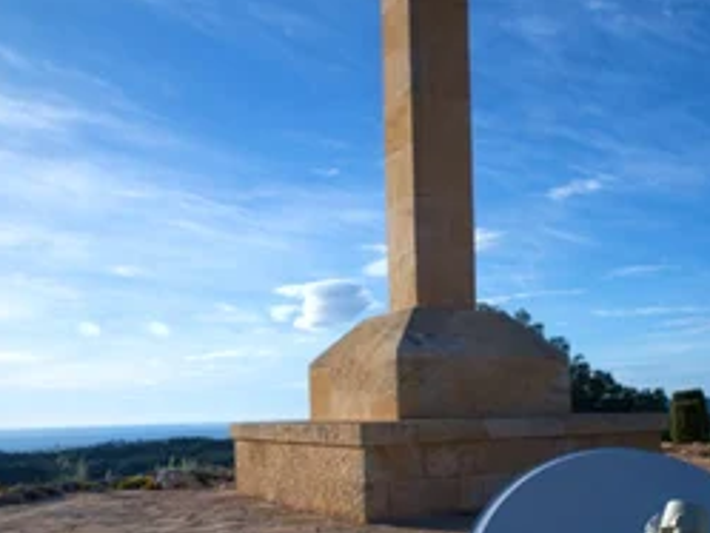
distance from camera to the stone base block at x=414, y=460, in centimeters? 476.8 cm
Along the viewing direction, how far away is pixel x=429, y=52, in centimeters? 506.4 cm
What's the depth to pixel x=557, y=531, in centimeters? 211.8 cm
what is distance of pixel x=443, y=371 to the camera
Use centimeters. 486.9 cm
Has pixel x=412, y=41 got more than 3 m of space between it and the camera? yes
